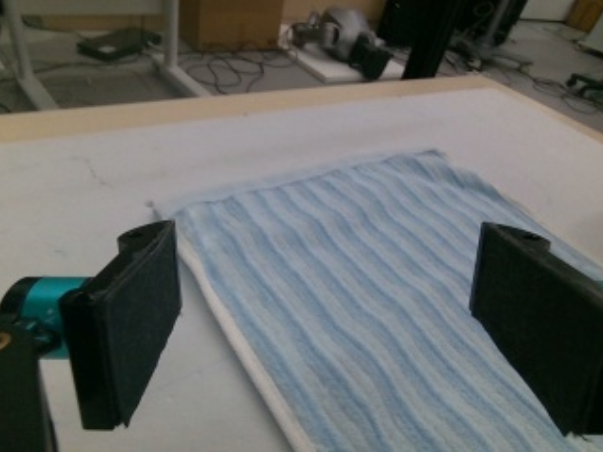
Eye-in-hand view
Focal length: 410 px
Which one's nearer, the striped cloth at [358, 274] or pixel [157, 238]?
pixel [157, 238]
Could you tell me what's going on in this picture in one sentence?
A gripper with two black fingers is held over a white table with a blue and white cloth spread on it, in a room with cables and equipment on the floor behind.
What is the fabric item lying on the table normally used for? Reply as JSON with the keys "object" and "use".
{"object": "cloth or towel", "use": "drying or wiping things"}
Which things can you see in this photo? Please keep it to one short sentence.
I can see a striped cloth on a white table, two black gripper fingers, a teal and black part, a cardboard-coloured box and some cables on the floor.
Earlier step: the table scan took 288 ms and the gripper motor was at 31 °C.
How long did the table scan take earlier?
The table scan took 288 ms.
